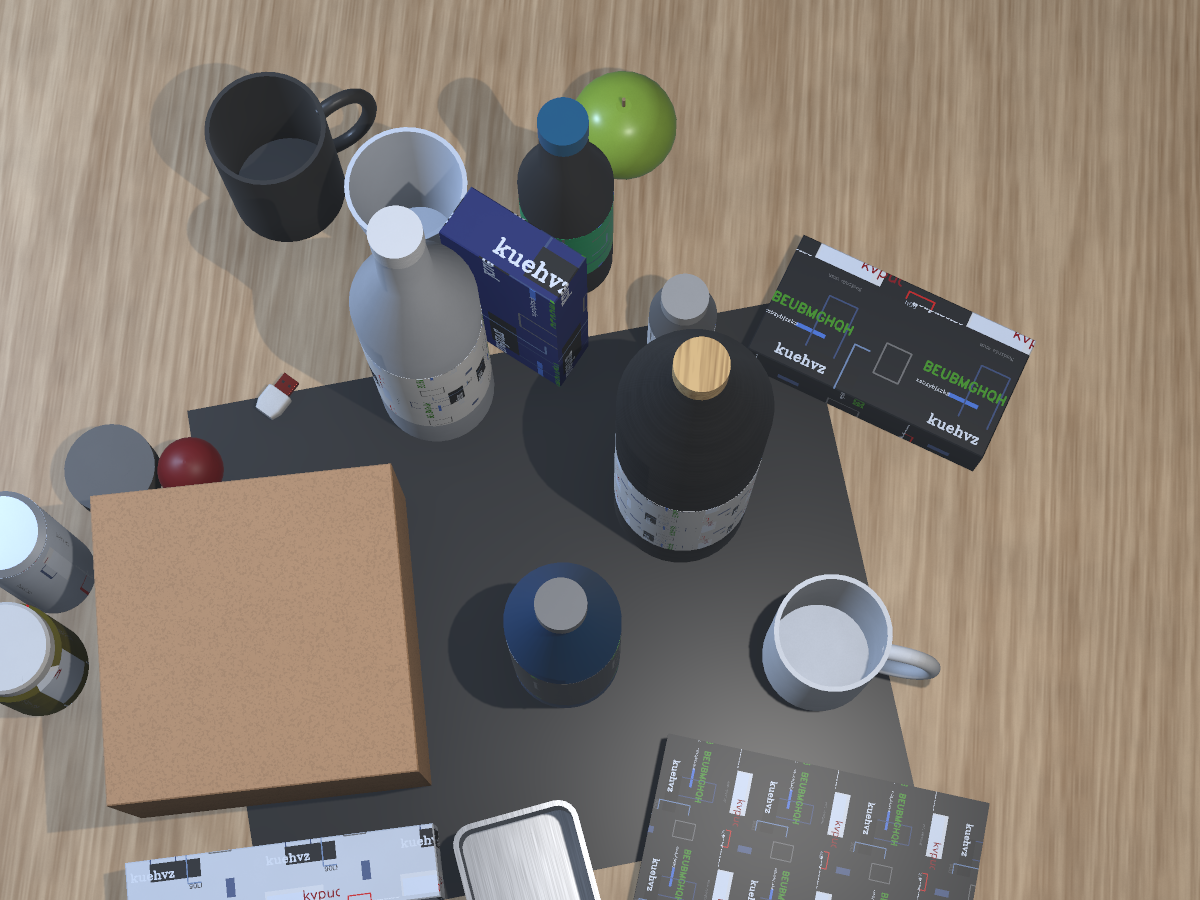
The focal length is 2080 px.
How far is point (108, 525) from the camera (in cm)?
127.7
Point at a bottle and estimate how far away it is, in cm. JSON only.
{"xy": [421, 329], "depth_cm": 119.0}
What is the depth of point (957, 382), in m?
1.361
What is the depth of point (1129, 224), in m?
1.430
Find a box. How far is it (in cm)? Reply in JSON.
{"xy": [523, 285], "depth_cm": 123.1}
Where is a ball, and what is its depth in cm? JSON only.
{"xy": [190, 463], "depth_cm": 134.5}
